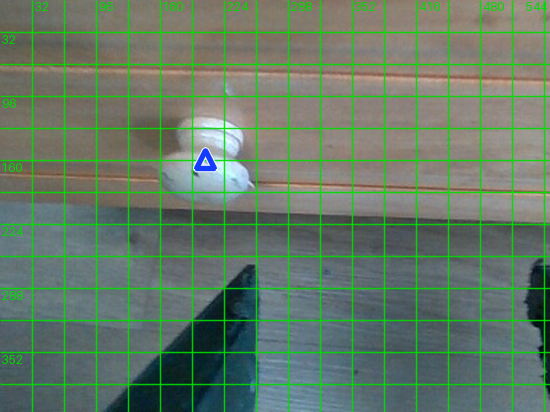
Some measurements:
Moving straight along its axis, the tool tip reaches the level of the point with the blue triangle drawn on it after 53 millimeters.
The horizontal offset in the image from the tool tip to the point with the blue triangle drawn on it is 43 millimeters left.
